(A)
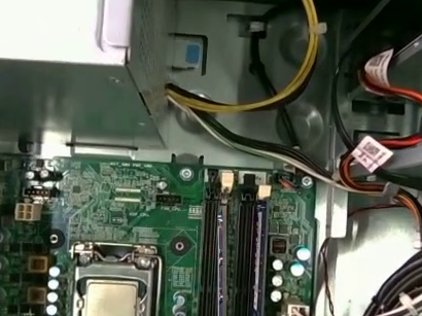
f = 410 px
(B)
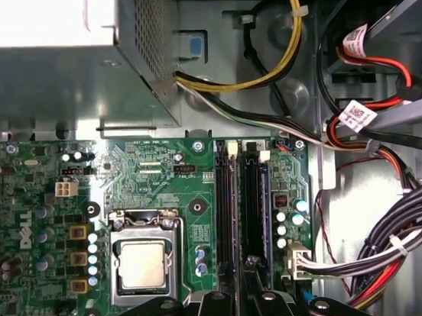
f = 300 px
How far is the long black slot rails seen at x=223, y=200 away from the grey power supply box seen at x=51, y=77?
13.8 centimetres.
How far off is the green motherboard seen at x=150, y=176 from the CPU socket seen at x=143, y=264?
6.0 centimetres.
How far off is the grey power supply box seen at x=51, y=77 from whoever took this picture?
10.2 centimetres.
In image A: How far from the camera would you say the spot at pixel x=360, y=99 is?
25.7 centimetres.
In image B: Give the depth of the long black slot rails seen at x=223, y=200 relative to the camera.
21.1 centimetres.
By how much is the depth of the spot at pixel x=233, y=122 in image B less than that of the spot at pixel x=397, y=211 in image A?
3.8 centimetres.
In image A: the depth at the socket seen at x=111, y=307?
22.8 centimetres.
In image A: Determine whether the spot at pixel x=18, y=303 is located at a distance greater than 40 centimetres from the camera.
No.
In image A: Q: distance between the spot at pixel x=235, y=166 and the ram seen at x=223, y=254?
5.6 centimetres.
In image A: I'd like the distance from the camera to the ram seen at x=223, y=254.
23.4 centimetres.
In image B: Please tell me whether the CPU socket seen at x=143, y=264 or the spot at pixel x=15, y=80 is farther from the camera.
The CPU socket seen at x=143, y=264.
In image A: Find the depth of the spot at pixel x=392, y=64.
20.2 centimetres.
